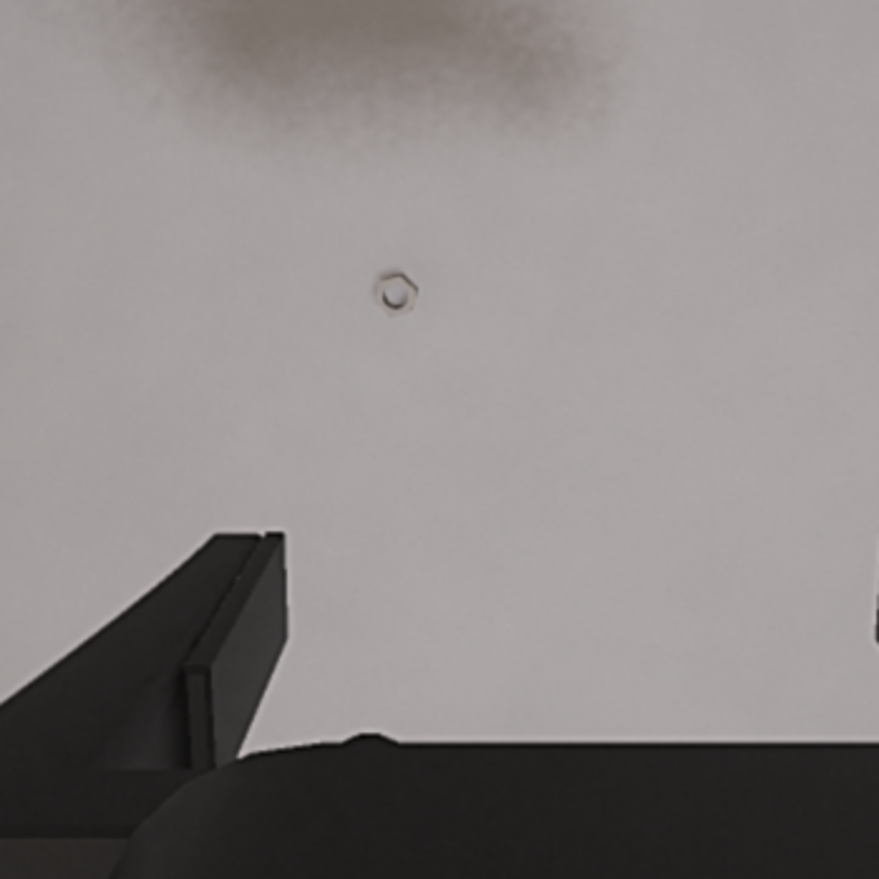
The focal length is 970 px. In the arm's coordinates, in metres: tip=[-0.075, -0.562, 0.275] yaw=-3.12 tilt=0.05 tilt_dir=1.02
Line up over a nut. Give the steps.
Nut: at (396, 308)
Going straight down, the gripper lands at: (543, 264)
Gap right in the image ≈ -0.049 m
Gap up in the image ≈ -0.015 m
Image right, in the arm's axes = (cos(yaw), sin(yaw)) = (cos(-3.12), sin(-3.12)) = (-1.000, -0.022)
Image up, in the arm's axes = (-sin(yaw), cos(yaw)) = (0.022, -1.000)
Move = gap right * image right + gap up * image up = -0.049 * (-1.000, -0.022) + (-0.015) * (0.022, -1.000) = (0.049, 0.016) m
Target = tip + move = (-0.075, -0.562) + (0.049, 0.016) = (-0.026, -0.546) m
Distance to move = sqrt(0.049^2 + 0.016^2) = 0.052 m
Lined up already (within 0.02 m)? 0.052 >= 0.02, so no
